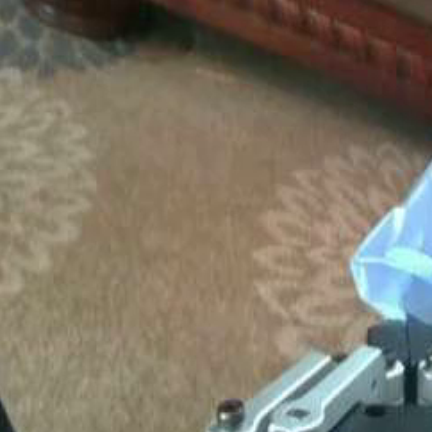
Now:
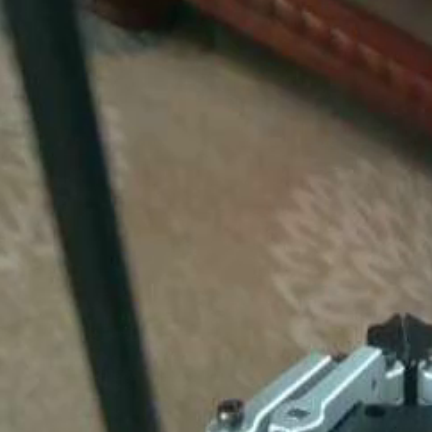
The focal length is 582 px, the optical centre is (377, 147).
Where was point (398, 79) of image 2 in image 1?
[382, 55]
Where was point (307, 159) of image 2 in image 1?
[292, 153]
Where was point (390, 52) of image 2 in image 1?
[370, 27]
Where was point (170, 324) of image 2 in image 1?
[141, 350]
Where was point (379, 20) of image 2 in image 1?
out of view
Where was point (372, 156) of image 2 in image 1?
[362, 140]
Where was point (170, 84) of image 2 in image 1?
[142, 92]
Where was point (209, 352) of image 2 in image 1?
[185, 376]
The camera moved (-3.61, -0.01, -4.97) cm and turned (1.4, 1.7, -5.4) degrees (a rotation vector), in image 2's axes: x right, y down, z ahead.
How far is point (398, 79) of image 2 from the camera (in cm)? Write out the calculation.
Same point in image 1: (382, 55)
Lens distortion: small, but non-square pixels can throw off triangulation
Estimated depth ~ 76.2 cm
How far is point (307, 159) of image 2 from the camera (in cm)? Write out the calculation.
Same point in image 1: (292, 153)
Lens distortion: small
With the camera's turn undone = (292, 153) rotated by (-1.4, -1.7, 5.4) degrees = (273, 158)
Shift in x = 273 - 307 = -34 px
Pixels from centre = 273 - 377 = -104 px
Depth = (focal length * move right - pixels from centre * move ahead) / shift = (582 * (-3.61) - (-104) * (-4.97)) / (-34) = (-2101.02 - 516.88) / (-34) = -2617.9 / (-34) = 77.0 cm
